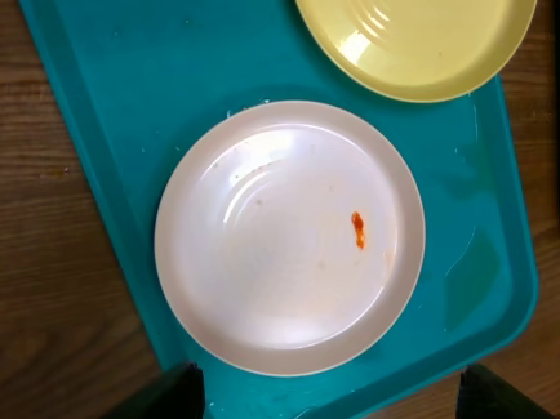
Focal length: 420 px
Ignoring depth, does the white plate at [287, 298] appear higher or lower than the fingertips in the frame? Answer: higher
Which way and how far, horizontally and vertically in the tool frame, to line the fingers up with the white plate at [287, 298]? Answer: 1.2 in to the left, 4.0 in down
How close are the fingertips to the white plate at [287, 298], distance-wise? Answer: 8.1 in
